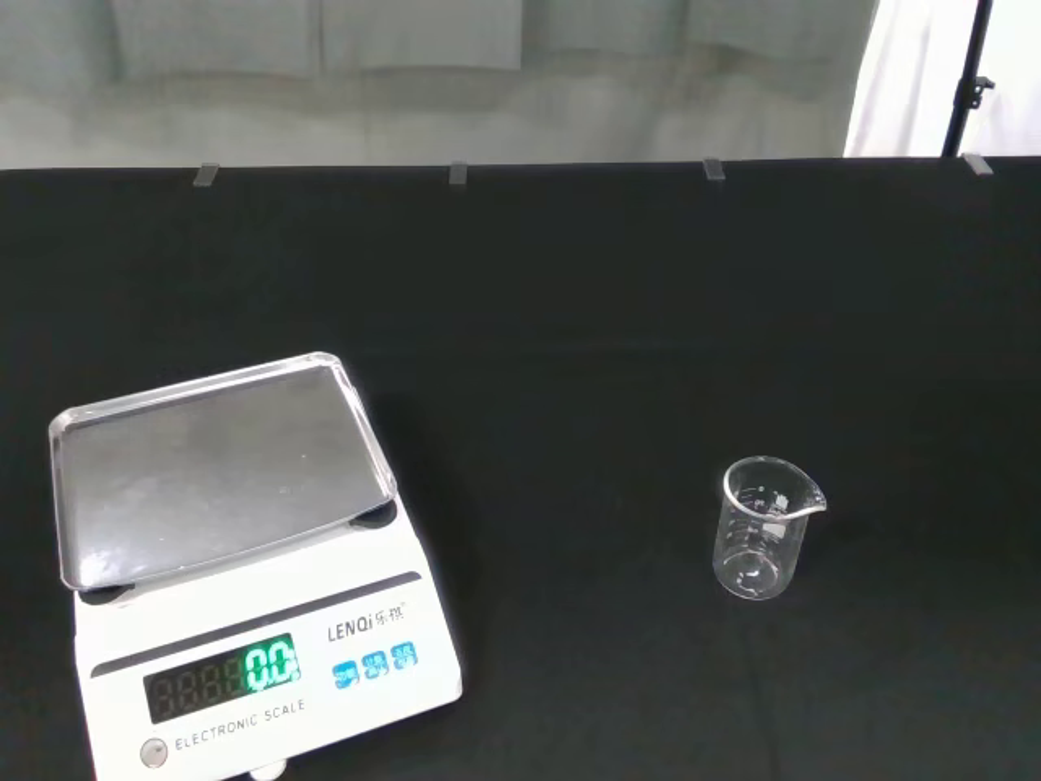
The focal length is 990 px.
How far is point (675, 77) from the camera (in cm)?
126.9
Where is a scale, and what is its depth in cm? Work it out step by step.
Pixel: (248, 570)
Opposite edges: (75, 616), (417, 537)
Size in pixels = √((417 - 75)² + (616 - 537)²) = 351 px
Actual size ≈ 18.6 cm
Distance = focal length × actual size / size in pixels = 990 × 18.6 / 351 = 52.5 cm
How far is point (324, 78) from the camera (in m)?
1.264
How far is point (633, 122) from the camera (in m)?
1.307
